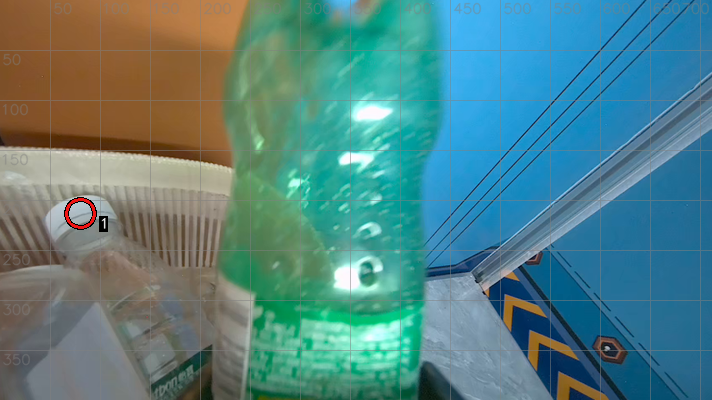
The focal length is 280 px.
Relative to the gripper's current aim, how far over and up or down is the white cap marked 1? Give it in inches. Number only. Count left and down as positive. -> +5.5, -0.6
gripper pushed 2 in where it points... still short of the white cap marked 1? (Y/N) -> Y
